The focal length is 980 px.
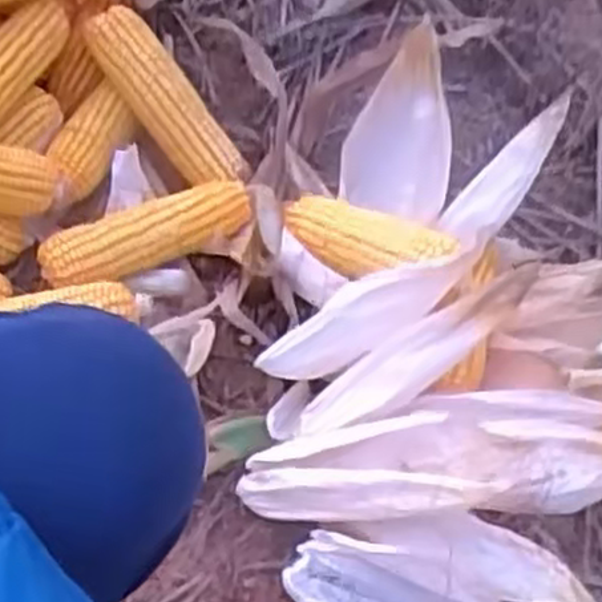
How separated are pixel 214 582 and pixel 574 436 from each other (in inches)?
11.54

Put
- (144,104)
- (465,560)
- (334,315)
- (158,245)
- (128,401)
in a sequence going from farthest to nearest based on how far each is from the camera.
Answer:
(144,104) → (158,245) → (334,315) → (465,560) → (128,401)

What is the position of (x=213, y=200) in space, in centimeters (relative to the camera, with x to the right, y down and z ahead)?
(-7.9, -8.9, 87.4)

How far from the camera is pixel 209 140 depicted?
93.8 cm

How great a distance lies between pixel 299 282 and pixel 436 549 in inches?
10.50

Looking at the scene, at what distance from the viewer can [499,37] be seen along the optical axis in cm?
105.4

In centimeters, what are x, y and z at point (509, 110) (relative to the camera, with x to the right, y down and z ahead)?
(20.6, -18.9, 102.8)

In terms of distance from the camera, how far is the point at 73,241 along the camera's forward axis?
2.791 feet

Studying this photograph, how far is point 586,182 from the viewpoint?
0.97 metres

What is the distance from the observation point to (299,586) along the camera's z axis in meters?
0.74

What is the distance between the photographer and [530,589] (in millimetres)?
690

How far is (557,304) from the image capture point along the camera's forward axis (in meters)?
0.82

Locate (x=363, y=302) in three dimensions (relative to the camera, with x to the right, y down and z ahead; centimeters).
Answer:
(4.6, 0.2, 75.9)

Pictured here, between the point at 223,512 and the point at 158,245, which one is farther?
the point at 158,245

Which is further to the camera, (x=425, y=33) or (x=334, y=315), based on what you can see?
(x=425, y=33)

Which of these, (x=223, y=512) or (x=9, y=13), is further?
(x=9, y=13)

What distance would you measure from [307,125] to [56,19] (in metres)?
0.26

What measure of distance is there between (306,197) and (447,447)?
0.965 ft

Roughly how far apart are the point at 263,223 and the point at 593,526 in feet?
1.17

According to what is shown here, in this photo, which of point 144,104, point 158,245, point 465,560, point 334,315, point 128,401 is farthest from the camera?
point 144,104

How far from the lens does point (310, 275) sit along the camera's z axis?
2.808 ft

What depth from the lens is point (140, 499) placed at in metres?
0.40

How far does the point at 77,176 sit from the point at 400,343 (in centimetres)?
34.5
